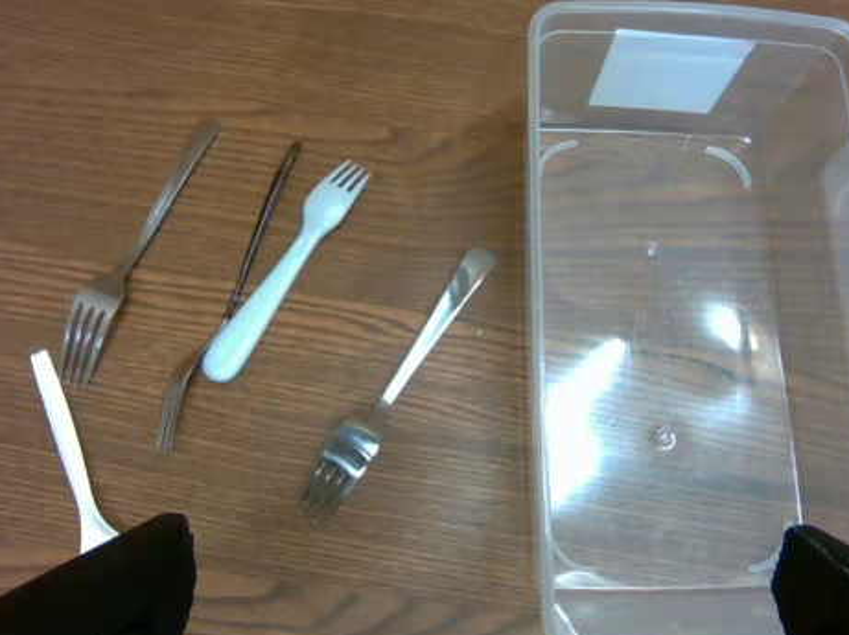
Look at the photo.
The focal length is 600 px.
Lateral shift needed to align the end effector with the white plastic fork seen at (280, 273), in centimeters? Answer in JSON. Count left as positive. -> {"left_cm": 12.4}
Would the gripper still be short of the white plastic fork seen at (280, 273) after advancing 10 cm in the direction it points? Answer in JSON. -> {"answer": true}
